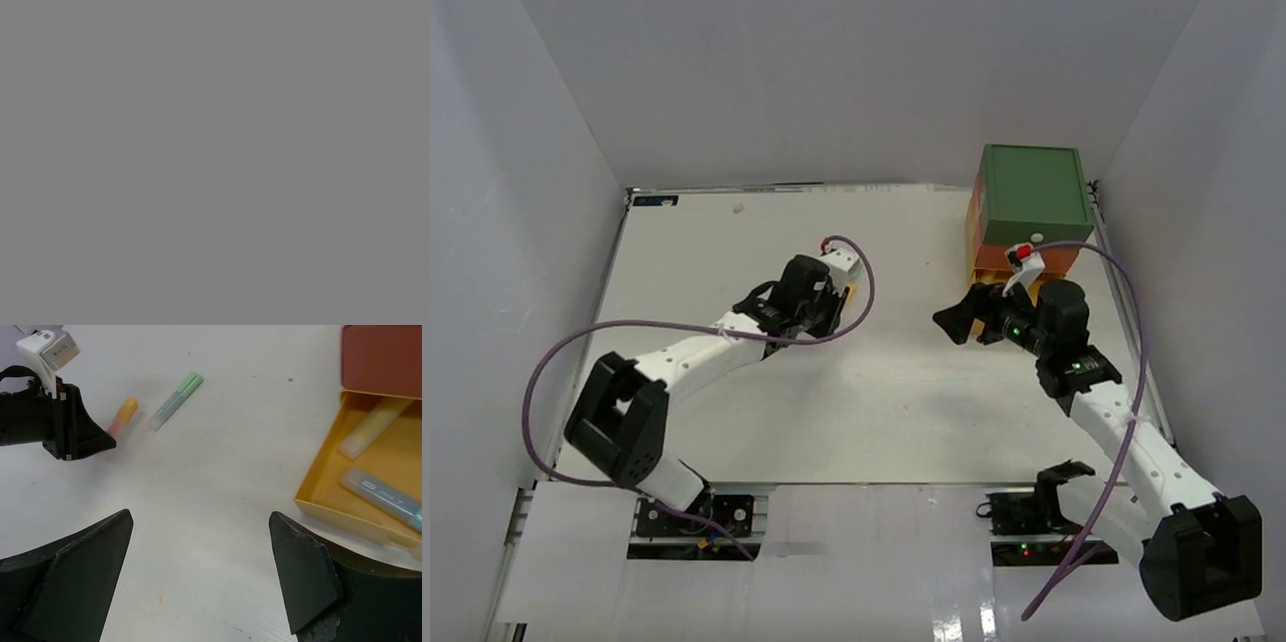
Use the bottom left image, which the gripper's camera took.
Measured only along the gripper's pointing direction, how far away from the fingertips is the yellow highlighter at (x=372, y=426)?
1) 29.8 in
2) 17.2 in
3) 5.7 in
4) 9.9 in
3)
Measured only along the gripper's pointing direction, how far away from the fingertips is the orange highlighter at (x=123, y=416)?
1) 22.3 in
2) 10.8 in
2)
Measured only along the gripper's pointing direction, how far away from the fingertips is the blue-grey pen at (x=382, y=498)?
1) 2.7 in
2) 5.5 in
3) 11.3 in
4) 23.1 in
1)
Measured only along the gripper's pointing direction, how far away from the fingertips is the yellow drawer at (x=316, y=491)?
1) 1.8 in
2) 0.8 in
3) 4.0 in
3)
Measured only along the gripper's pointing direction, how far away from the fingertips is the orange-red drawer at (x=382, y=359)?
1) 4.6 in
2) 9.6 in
1)
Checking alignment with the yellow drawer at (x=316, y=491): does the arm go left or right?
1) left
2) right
2)
